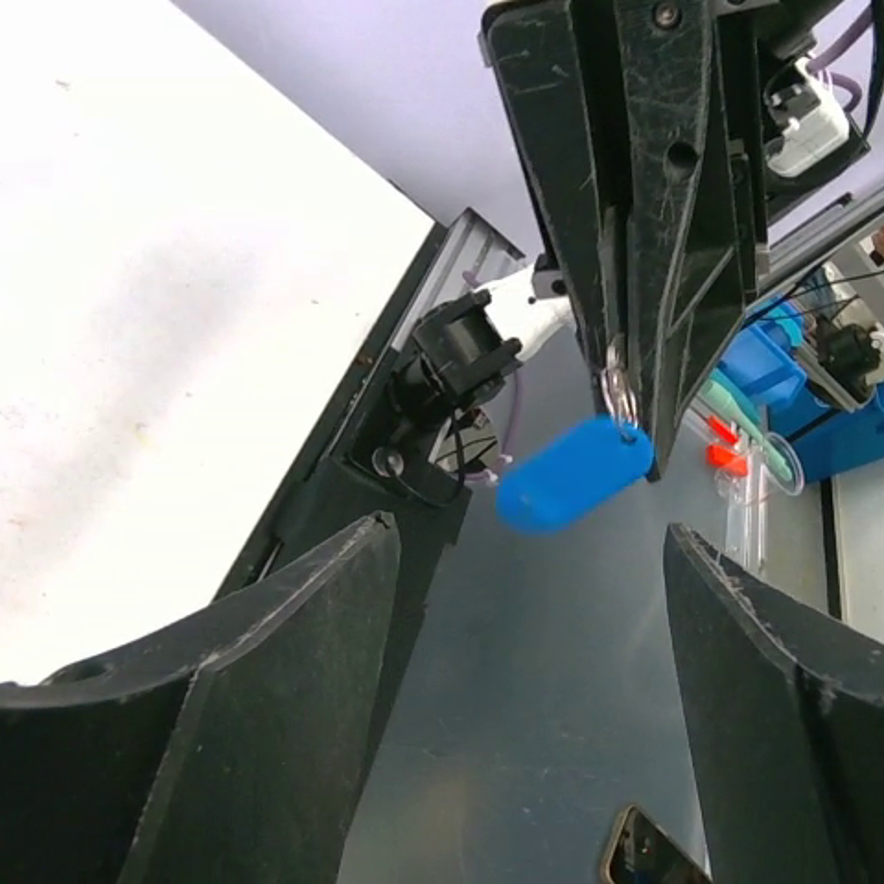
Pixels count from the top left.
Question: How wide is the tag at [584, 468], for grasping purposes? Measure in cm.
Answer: 1.8 cm

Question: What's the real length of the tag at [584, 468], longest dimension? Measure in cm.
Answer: 4.0 cm

